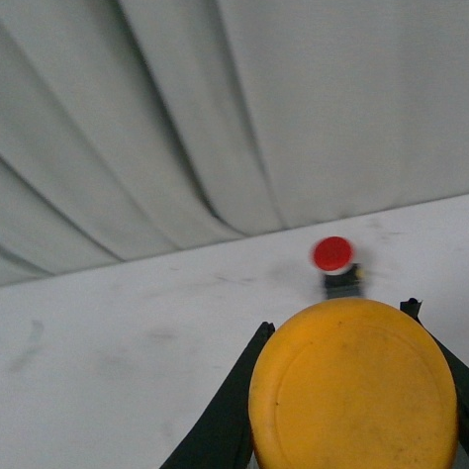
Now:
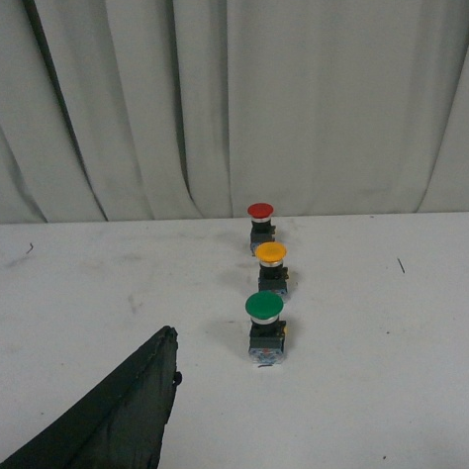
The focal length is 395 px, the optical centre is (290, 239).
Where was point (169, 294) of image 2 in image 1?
hidden
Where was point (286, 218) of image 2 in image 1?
[365, 216]
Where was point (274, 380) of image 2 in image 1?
out of view
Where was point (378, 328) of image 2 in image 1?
out of view
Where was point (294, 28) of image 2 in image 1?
out of view
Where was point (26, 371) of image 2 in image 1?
out of view
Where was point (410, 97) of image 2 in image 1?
out of view
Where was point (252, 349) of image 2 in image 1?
out of view
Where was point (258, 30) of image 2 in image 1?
out of view
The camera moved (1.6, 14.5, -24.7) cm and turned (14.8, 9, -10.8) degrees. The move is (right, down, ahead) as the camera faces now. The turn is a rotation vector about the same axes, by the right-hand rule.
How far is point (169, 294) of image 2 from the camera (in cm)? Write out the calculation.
Same point in image 1: hidden, so can't triangulate
Depth ≈ 53.5 cm
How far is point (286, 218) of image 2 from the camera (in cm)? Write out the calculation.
Same point in image 1: (365, 216)
Lens distortion: small
With the camera's turn undone = (365, 216) rotated by (-14.8, -9, 10.8) degrees = (296, 327)
Disparity in y = 327 - 218 = 109 px
Pixels from centre = 327 - 239 = 88 px
Depth = (focal length * move down - pixels from centre * move ahead) / disparity = (395 * 14.5 - 88 * (-24.7)) / 109 = (5727.5 - (-2173.6)) / 109 = 7901.1 / 109 = 72.5 cm
